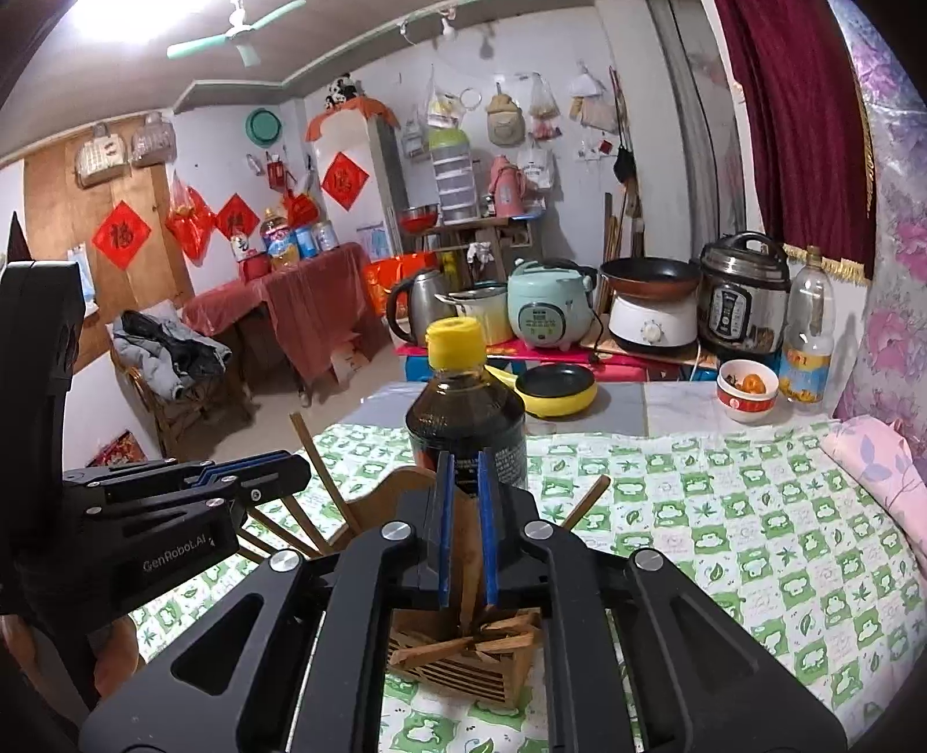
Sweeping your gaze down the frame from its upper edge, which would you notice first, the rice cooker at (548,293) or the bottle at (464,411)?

the rice cooker

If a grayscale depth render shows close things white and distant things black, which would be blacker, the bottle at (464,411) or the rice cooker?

the rice cooker

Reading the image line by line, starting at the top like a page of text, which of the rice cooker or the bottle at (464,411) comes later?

the bottle

